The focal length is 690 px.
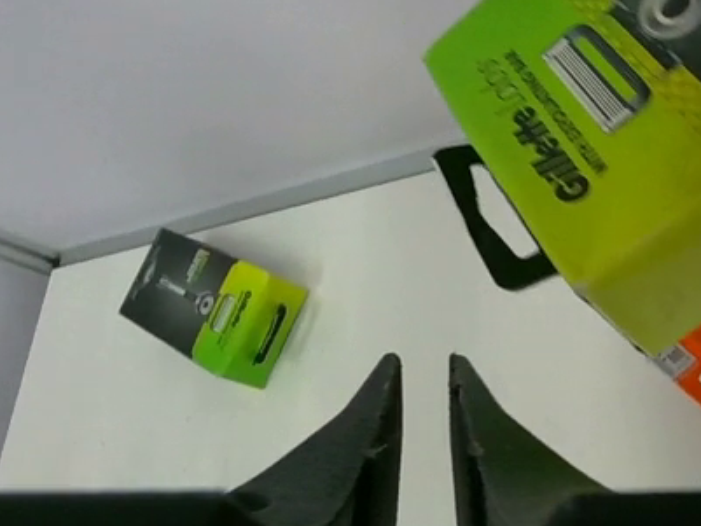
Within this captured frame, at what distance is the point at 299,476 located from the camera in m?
0.085

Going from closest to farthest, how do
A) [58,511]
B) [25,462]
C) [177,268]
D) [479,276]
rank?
[58,511]
[479,276]
[177,268]
[25,462]

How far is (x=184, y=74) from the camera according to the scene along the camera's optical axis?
1.855 feet

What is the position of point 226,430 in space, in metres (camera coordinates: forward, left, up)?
(0.631, 0.111, -0.152)

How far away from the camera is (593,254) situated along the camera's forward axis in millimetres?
143

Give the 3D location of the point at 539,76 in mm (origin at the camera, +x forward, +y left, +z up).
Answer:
(171, -48, 48)

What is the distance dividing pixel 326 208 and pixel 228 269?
0.109 meters

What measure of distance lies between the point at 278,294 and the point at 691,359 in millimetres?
348

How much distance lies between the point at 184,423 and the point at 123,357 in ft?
0.472

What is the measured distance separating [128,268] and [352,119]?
1.232 ft

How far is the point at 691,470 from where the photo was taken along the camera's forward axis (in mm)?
379

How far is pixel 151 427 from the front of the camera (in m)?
0.699

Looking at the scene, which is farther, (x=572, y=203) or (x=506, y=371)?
(x=506, y=371)

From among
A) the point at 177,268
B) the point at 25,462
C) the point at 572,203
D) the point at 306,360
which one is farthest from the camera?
the point at 25,462

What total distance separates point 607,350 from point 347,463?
0.389 metres

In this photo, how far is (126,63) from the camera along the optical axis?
1.843 ft

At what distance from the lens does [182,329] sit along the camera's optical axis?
0.637 metres

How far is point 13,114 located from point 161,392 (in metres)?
0.293

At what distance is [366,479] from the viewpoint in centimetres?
8.4

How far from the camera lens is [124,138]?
0.670 metres

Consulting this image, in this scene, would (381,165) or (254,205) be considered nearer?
(381,165)

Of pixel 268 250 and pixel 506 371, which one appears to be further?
pixel 268 250

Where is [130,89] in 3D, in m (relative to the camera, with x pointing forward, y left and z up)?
(0.594, 0.181, 0.144)
